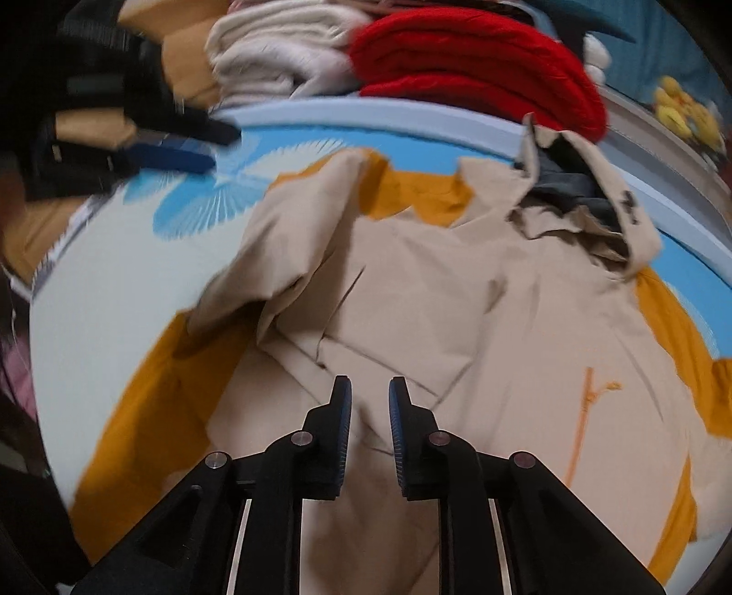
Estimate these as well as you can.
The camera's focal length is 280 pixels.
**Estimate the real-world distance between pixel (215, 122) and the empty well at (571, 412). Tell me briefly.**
I can't spot any empty well.

**Does pixel (420, 490) appear closer to the camera than pixel (415, 204) in this picture? Return a boolean.**
True

**Give the depth of the hooded jacket at (480, 311) relative to the camera. Tell me briefly.**
208 mm, roughly.

**Pixel (359, 330) is how far from the camera? Tell me briefly.**
I'd say 206 mm.

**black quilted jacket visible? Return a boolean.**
False

